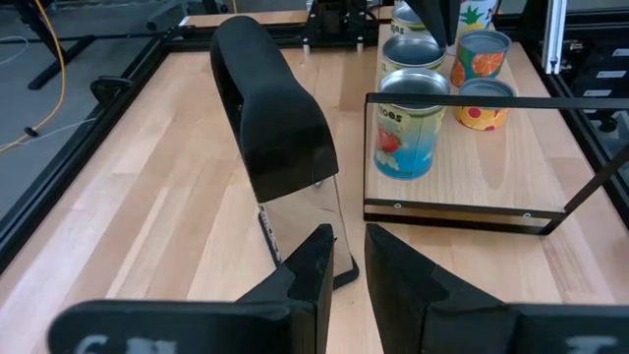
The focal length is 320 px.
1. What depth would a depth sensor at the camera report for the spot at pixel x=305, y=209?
218mm.
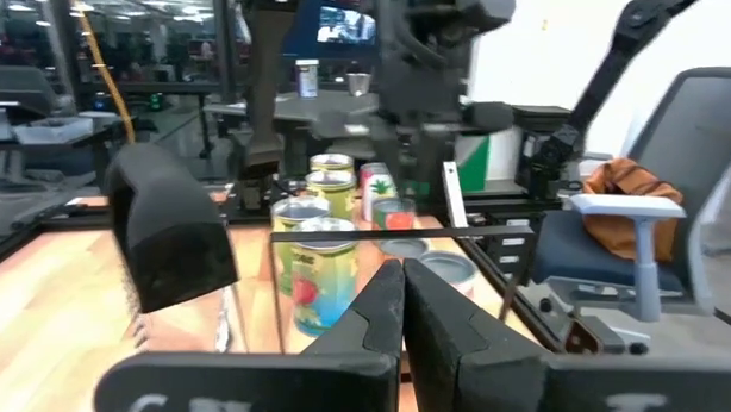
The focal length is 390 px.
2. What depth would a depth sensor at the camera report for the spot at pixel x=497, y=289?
548mm.
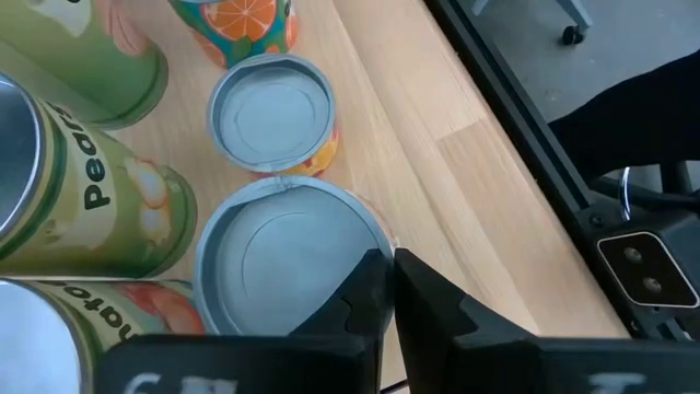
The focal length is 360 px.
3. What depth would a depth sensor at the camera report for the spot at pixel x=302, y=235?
117mm.
